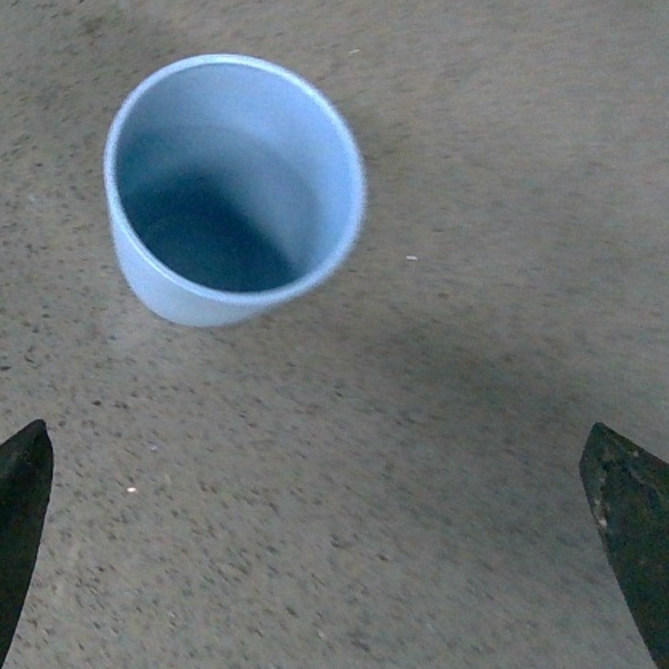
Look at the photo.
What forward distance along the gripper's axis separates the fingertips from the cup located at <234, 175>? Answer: 0.17 meters.
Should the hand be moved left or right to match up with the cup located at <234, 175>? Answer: Left.
